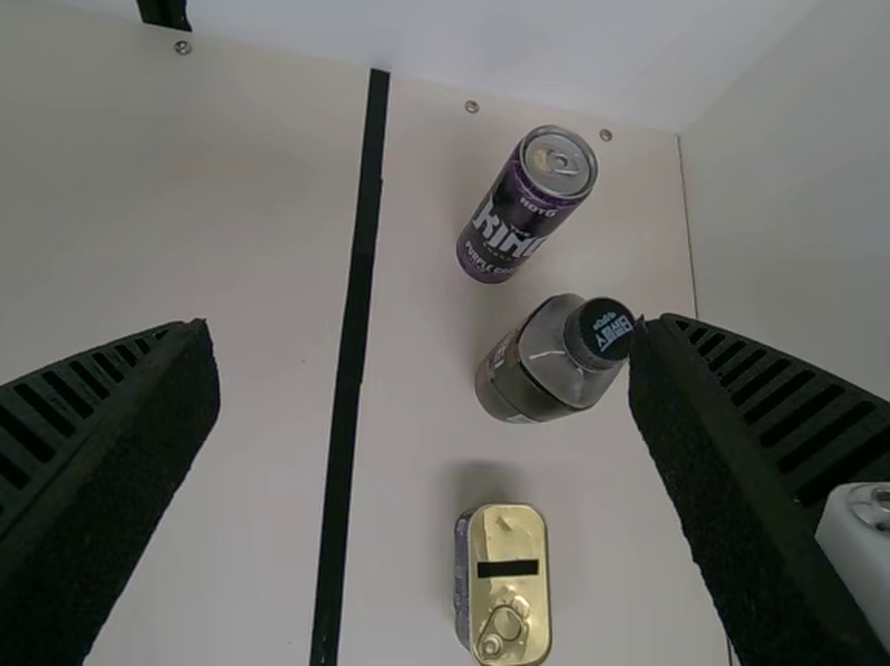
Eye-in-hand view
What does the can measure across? 0.053 meters.
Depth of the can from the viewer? 0.396 meters.
